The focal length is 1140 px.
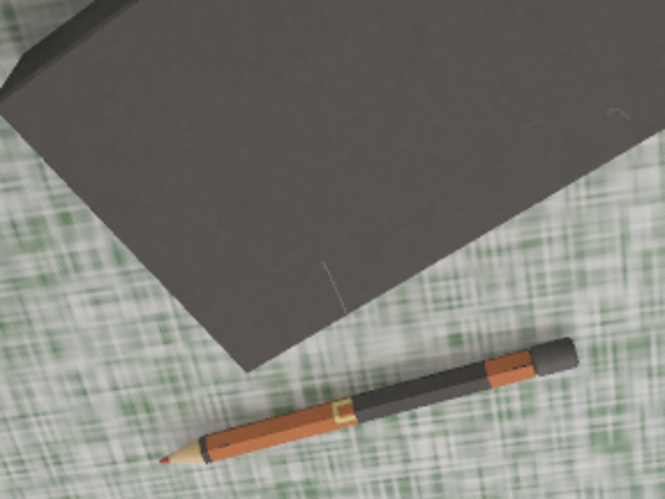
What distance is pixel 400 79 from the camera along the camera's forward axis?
0.212 m

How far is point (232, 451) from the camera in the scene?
0.287 meters

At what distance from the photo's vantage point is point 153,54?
0.210 metres

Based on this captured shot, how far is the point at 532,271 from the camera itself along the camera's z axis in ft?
0.873

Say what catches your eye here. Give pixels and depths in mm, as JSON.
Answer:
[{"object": "pencil", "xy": [382, 403], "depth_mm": 279}]

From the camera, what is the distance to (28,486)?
0.996 ft
